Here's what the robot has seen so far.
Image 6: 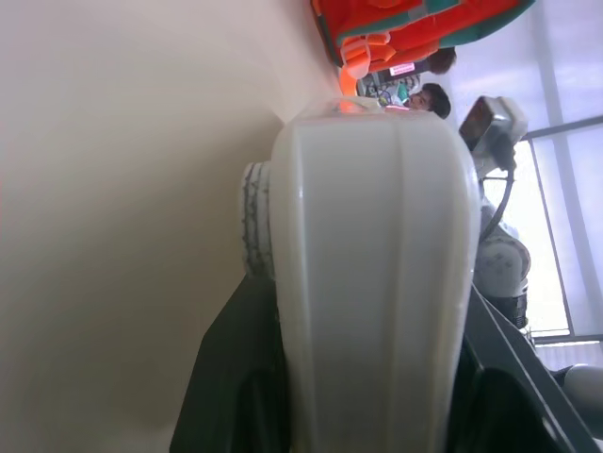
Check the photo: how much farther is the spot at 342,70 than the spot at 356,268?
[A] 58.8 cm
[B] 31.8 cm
B
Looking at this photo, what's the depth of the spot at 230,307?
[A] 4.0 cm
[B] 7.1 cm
B
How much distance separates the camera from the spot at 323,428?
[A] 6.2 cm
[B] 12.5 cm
A
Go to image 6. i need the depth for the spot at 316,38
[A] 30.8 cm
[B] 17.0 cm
A
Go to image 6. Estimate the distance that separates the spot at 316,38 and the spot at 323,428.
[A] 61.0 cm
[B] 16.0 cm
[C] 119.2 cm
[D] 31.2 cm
D
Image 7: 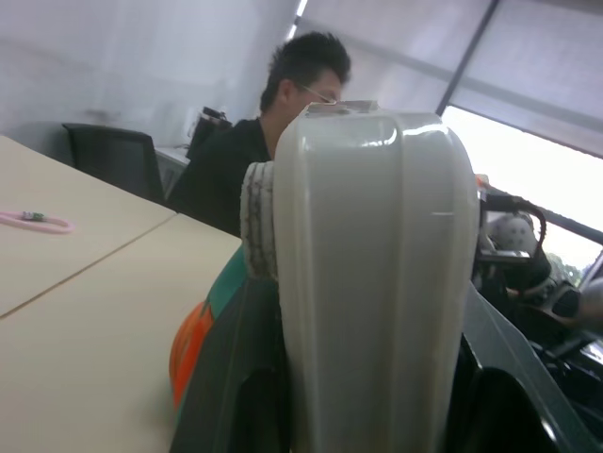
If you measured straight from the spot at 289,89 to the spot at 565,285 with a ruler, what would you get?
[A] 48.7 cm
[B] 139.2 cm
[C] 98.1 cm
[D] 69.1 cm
D
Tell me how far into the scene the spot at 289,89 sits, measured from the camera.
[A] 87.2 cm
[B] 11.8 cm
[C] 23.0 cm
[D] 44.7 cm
A
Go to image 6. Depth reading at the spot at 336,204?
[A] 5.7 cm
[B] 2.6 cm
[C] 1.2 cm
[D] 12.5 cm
A
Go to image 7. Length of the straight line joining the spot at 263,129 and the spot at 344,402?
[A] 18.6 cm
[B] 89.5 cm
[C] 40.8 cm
B
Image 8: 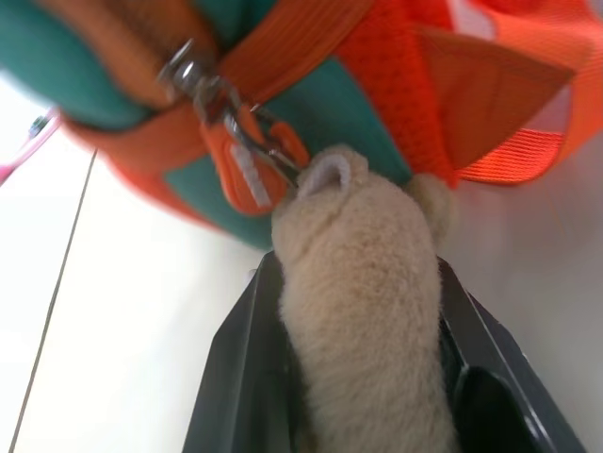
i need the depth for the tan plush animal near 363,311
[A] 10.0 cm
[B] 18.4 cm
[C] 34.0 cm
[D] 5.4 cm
D
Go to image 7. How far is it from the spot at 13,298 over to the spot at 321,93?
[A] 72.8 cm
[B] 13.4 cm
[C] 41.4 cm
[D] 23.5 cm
A
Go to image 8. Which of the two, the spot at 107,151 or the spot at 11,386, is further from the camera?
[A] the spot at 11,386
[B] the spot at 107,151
A
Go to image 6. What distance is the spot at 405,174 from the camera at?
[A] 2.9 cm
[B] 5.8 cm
B
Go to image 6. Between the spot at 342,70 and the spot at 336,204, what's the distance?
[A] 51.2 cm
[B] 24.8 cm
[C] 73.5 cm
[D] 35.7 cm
D
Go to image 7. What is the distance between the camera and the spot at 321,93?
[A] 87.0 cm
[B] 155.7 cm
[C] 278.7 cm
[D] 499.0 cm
A
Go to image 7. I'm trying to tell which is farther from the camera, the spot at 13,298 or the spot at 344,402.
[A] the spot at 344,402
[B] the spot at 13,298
B
